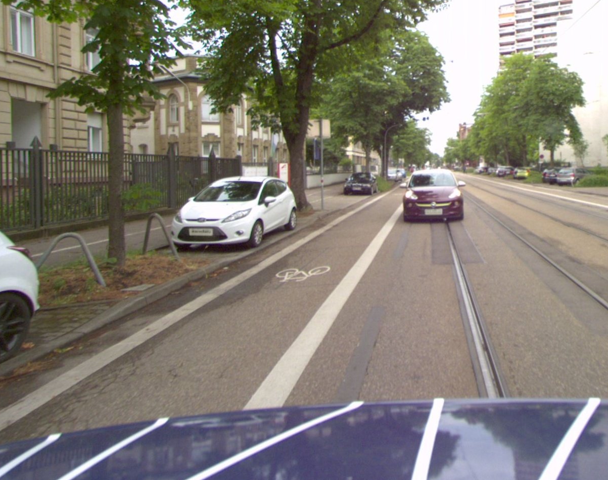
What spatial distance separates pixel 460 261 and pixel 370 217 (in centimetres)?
828

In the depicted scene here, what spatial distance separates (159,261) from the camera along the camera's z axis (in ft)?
30.1

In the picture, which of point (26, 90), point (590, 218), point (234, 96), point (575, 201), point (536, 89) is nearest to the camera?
point (590, 218)

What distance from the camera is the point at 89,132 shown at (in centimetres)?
2274

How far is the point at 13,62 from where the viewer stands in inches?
742

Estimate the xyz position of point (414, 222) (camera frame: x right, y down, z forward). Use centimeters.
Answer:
(298, -42, 1209)

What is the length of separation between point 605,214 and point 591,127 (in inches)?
1764

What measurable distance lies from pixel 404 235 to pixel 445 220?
5.82ft

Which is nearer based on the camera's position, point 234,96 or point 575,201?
point 234,96

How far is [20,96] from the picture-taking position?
19.3 metres

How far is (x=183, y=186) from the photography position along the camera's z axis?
17.9 metres

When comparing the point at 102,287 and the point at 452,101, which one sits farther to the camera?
the point at 452,101

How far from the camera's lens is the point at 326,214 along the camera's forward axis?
16.6 m

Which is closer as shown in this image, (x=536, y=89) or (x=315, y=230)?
(x=315, y=230)

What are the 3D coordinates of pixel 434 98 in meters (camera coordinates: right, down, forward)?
(12.27, -13.22, 41.10)

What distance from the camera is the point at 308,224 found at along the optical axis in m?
14.8

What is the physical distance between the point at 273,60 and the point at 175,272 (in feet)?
33.1

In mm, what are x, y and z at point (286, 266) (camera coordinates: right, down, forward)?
(-202, 442, 8840)

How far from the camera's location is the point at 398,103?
37.9 m

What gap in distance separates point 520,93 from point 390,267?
50496 mm

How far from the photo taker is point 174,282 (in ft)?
25.7

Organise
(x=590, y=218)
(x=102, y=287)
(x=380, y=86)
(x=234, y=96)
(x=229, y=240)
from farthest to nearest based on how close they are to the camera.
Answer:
(x=380, y=86)
(x=234, y=96)
(x=590, y=218)
(x=229, y=240)
(x=102, y=287)

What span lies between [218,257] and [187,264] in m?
0.68
